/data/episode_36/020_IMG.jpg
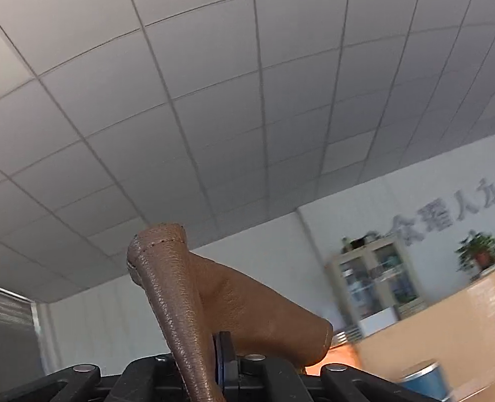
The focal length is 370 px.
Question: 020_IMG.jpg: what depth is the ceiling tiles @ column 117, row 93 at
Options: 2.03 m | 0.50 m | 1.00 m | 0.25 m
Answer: 2.03 m

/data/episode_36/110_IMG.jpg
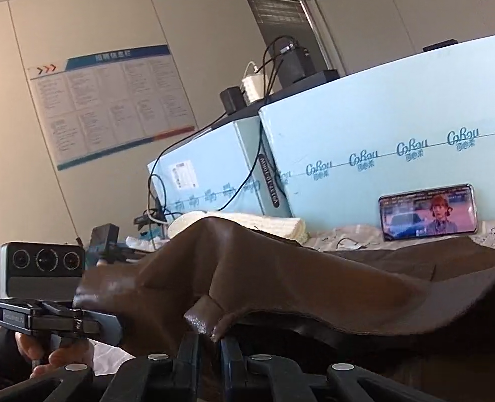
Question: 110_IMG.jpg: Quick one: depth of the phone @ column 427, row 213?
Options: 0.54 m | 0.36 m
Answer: 0.54 m

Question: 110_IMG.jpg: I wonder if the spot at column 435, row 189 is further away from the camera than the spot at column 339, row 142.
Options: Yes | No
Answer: No

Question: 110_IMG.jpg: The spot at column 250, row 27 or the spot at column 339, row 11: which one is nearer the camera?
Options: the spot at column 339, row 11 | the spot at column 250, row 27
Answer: the spot at column 250, row 27

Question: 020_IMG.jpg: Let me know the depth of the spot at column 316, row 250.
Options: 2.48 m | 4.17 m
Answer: 4.17 m

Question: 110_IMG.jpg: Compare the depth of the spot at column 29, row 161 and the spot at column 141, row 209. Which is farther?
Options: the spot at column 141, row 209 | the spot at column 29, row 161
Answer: the spot at column 141, row 209

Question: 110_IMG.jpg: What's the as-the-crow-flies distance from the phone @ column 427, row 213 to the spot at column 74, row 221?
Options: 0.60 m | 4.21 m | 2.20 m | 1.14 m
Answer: 2.20 m

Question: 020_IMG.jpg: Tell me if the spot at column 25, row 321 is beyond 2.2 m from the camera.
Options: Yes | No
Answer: Yes

